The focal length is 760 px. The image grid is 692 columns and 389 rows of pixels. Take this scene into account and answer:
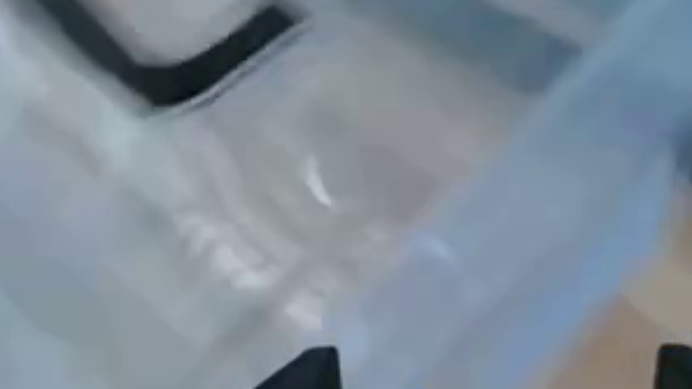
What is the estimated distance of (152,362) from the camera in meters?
0.323

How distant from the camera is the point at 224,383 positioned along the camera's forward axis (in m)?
0.306

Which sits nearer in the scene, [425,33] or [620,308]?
[620,308]

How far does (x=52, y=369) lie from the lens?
0.341m

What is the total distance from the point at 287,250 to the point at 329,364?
0.229 metres

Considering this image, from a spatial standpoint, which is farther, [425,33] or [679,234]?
[425,33]

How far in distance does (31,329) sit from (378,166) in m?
0.174

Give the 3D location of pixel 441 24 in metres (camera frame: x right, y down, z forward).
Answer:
(0.045, -0.078, 0.355)

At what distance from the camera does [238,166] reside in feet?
1.169

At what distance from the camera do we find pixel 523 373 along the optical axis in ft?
0.869

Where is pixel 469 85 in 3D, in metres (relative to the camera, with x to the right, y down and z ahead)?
(0.055, -0.047, 0.333)

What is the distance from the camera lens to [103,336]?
0.338 metres

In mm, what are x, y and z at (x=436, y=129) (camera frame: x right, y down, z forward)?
(40, -28, 328)

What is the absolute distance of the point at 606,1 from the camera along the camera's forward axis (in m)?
0.328

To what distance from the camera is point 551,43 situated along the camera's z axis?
0.328 meters

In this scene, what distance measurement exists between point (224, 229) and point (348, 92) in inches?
3.30

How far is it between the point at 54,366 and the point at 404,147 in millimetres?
180

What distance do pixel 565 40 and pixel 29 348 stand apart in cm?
27.3

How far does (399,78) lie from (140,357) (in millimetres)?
166

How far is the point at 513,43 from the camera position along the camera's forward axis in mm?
336
